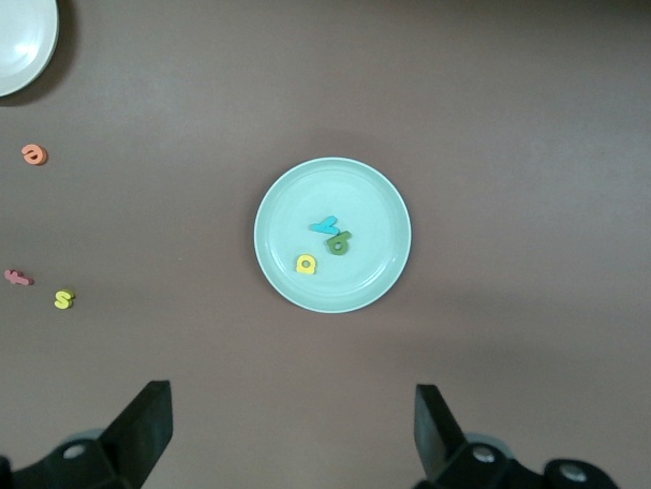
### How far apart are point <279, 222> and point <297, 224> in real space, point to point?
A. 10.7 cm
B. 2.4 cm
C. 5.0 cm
B

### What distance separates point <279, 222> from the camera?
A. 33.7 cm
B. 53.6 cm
B

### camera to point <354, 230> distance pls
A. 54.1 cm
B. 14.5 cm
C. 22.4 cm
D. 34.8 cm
A

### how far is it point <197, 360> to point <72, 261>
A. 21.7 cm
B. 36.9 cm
A

